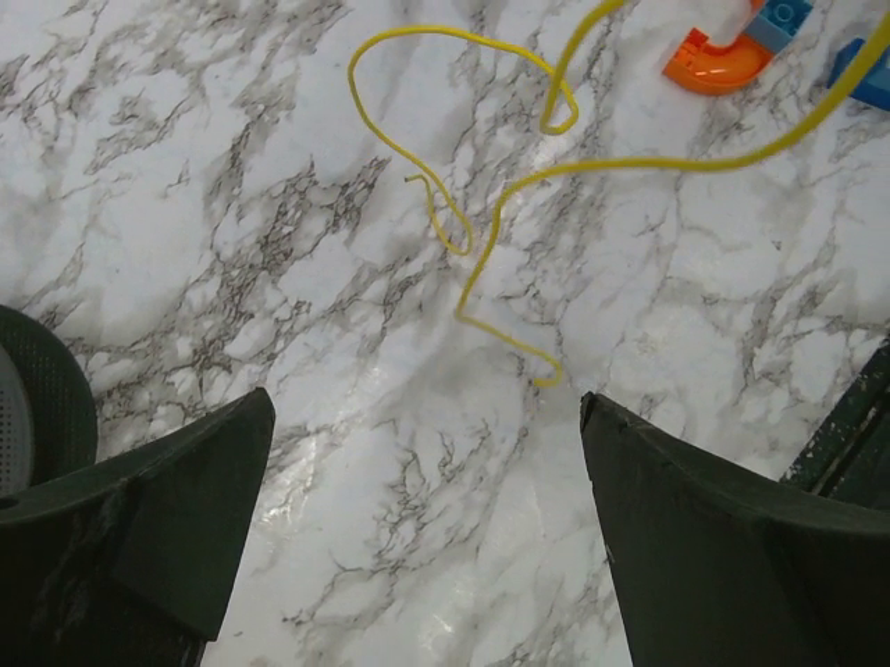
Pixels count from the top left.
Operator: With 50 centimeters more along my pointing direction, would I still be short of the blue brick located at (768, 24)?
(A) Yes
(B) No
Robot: B
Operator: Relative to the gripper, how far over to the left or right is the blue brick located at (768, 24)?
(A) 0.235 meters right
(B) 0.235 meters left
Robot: A
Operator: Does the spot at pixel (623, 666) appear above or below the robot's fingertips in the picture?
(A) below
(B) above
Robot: A
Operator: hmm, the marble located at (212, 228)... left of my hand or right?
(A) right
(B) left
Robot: B
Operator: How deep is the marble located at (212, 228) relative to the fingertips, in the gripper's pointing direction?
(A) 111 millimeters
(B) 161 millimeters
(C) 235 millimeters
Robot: C
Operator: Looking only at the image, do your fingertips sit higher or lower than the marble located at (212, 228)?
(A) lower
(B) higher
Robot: A
